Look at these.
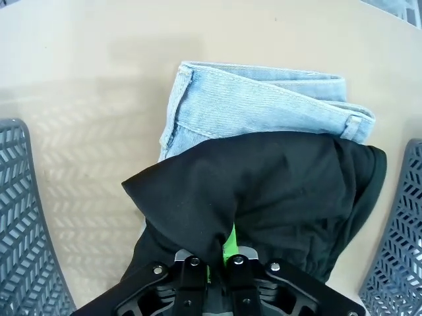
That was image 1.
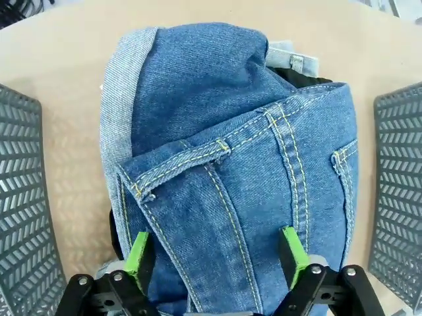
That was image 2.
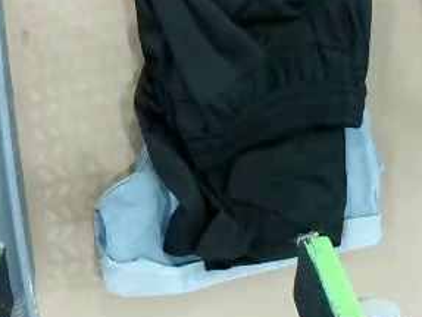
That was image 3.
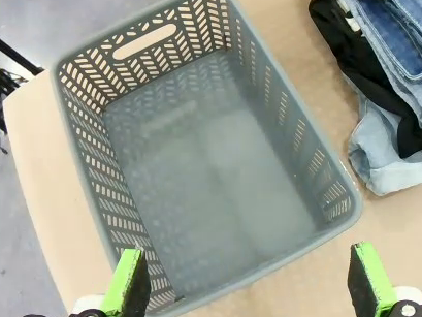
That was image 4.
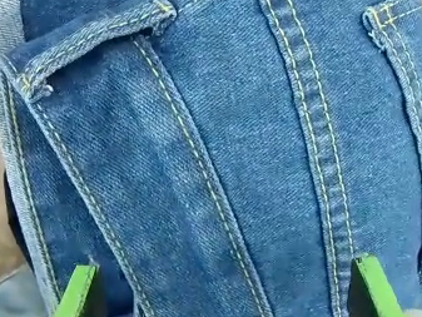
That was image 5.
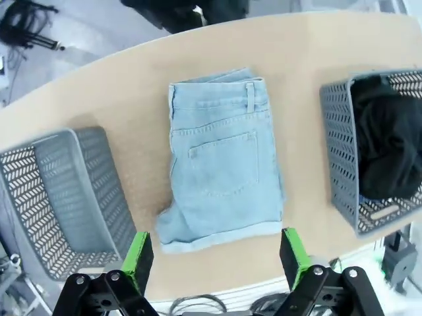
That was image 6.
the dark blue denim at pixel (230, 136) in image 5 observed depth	15.0 cm
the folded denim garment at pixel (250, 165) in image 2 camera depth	12.9 cm
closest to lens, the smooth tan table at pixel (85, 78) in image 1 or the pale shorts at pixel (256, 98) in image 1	the pale shorts
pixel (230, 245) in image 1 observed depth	12.0 cm
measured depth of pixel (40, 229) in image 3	44.1 cm
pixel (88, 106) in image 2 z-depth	24.1 cm
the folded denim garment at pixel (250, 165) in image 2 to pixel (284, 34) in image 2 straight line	21.5 cm
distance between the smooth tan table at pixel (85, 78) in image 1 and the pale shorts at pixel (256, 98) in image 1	14.8 cm
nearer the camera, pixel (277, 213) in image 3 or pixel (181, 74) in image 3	pixel (181, 74) in image 3
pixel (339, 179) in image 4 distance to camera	32.2 cm
